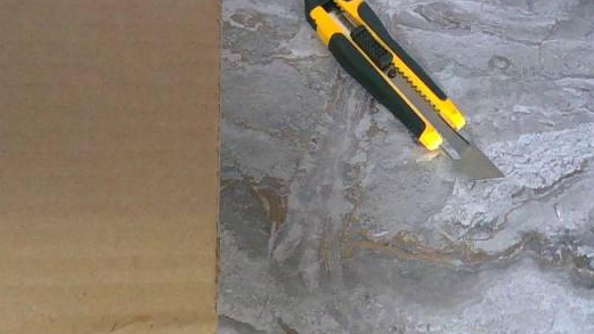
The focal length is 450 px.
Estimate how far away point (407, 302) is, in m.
0.252
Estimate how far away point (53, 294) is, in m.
0.096
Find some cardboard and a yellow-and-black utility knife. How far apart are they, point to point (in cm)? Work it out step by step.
Cardboard: at (78, 252), depth ≈ 9.9 cm
Yellow-and-black utility knife: at (347, 24), depth ≈ 29.8 cm
Gap in the image plane ≈ 15.1 cm
Depth gap = 29.8 - 9.9 = 19.9 cm
Total distance = sqrt(gap in the image plane^2 + depth gap^2) = sqrt(15.1^2 + 19.9^2) = 25.0 cm
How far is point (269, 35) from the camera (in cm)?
31.2
